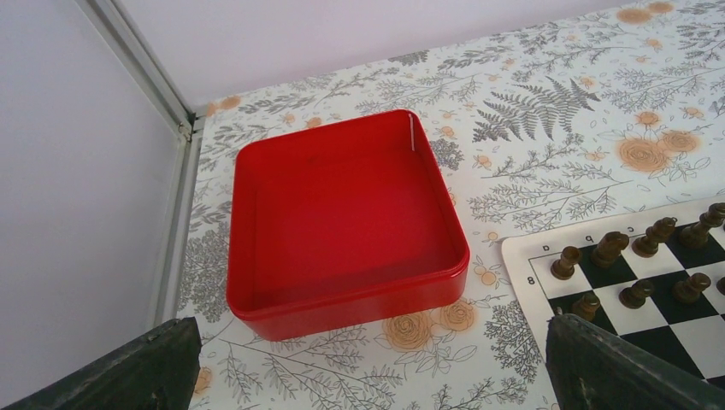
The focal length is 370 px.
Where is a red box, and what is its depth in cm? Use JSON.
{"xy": [348, 247], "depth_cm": 34.5}
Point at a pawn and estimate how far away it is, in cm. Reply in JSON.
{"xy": [688, 288], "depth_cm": 26.6}
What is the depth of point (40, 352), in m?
0.265
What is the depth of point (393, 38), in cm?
51.7
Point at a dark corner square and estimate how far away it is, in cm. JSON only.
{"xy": [657, 341], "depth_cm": 26.3}
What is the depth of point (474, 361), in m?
0.274
